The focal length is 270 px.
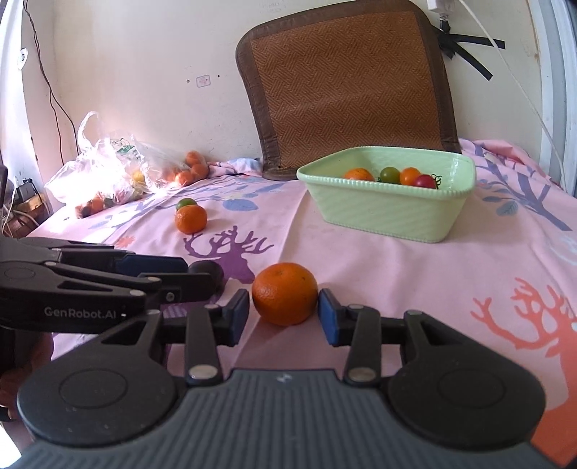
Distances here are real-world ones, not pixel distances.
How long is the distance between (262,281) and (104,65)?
765mm

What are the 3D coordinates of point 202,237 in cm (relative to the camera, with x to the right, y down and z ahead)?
(-8.5, 0.7, 28.2)

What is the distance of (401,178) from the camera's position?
0.31 metres

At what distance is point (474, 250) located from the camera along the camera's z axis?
0.18 metres

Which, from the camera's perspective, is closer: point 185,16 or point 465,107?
point 465,107

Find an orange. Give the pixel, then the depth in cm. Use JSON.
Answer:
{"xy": [285, 293], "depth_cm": 13.0}

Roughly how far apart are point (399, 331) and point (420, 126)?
454 millimetres

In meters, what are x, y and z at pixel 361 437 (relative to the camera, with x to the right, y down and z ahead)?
(0.015, 0.038, 0.037)

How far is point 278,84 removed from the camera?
458mm

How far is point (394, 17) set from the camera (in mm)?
332

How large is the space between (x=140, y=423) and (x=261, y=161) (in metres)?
0.53

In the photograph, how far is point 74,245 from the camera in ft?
0.52

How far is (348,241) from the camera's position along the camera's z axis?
0.23 m

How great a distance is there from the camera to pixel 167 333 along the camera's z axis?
0.270 feet

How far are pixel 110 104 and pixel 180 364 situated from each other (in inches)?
28.62

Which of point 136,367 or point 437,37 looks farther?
point 437,37

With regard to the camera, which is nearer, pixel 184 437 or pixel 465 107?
pixel 184 437

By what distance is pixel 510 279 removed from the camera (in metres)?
0.14
